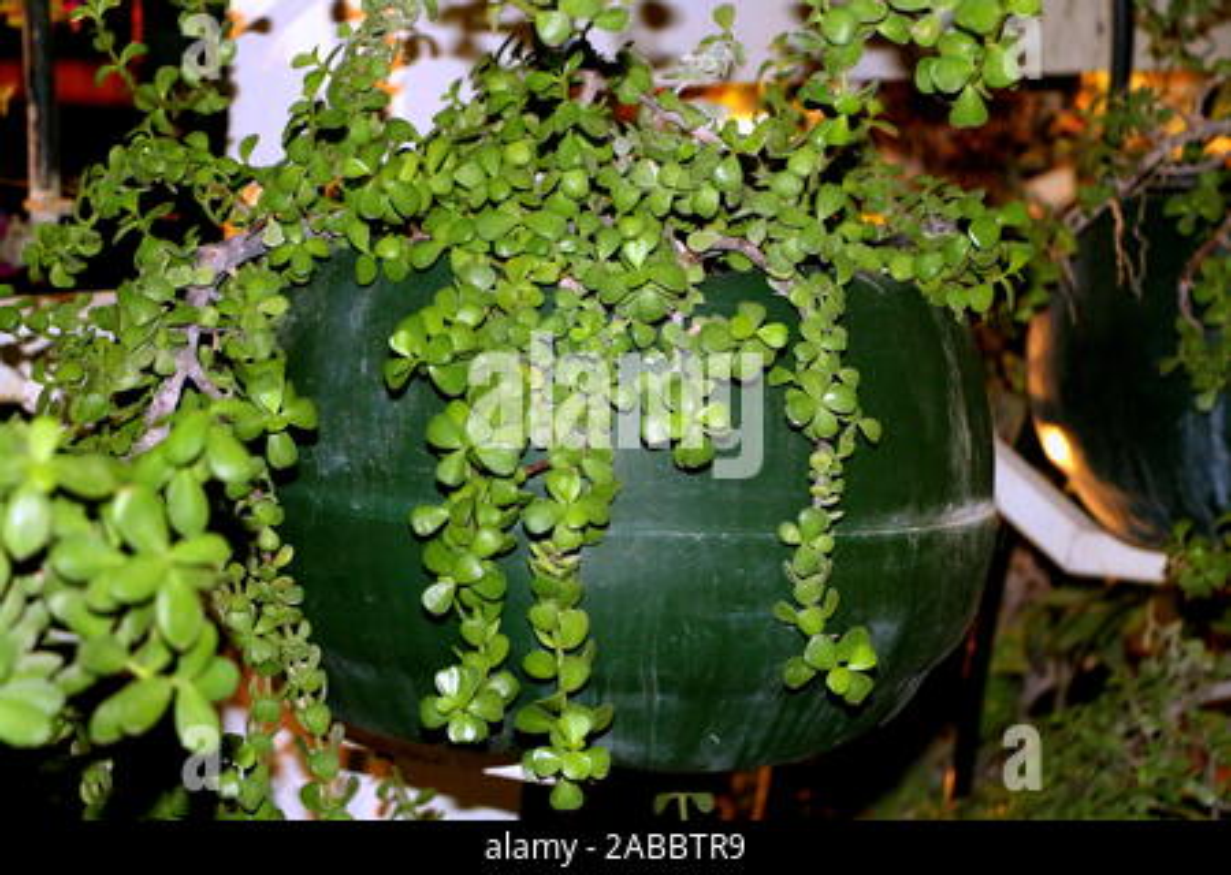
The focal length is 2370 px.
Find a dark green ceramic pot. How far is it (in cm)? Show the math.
Position in the image: (655, 542)
Endpoints: (288, 526), (988, 553)
Span in pixels = √((988 − 288)² + (553 − 526)²) = 701 px
Real span ≈ 30.0 cm
Depth = focal length × real span / span in pixels = 2370 × 30.0 / 701 = 101.4 cm
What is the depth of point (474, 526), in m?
0.957
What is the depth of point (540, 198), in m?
1.016
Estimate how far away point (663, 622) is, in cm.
98.9
